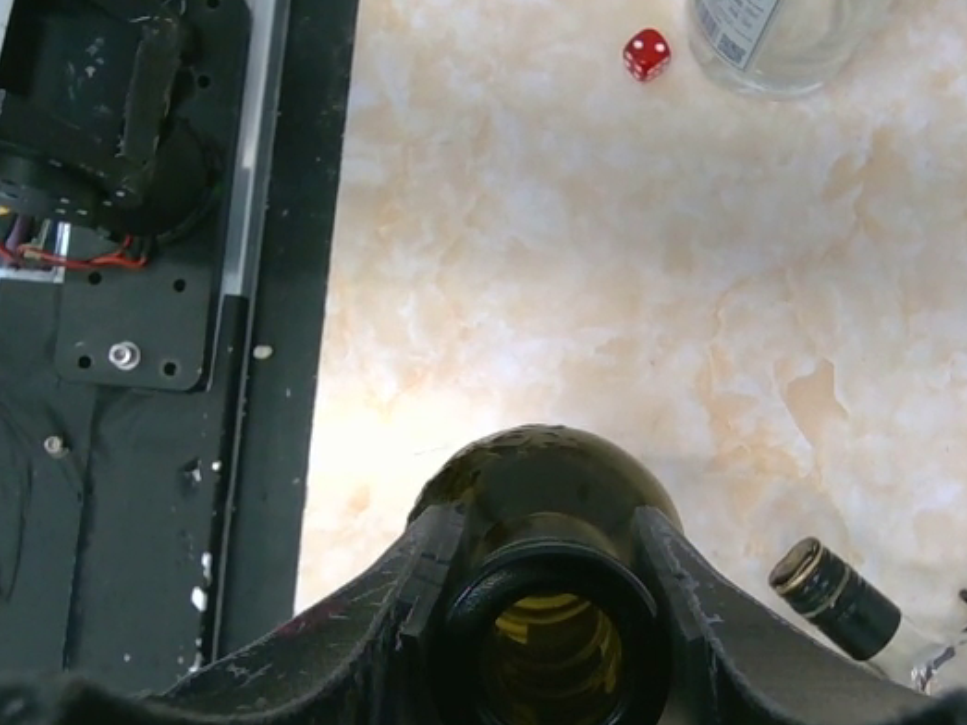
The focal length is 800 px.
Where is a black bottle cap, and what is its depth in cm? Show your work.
Location: (816, 583)
Opposite edges: (784, 555), (886, 643)
Apparent span = √((886 − 784)² + (643 − 555)²) = 135 px
Real span ≈ 5.3 cm
Depth = focal length × real span / apparent span = 800 × 5.3 / 135 = 31.4 cm
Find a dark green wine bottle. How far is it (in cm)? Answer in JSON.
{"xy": [550, 666], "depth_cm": 10.9}
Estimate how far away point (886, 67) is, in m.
0.406
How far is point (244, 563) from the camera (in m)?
0.383
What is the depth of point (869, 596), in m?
0.327
